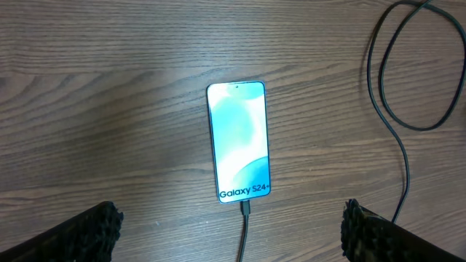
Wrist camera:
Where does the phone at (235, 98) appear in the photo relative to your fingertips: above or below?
above
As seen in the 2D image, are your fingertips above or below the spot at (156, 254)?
above
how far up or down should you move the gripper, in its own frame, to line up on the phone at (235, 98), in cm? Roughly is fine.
down: 2
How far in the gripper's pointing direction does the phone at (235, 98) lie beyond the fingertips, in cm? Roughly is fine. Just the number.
22
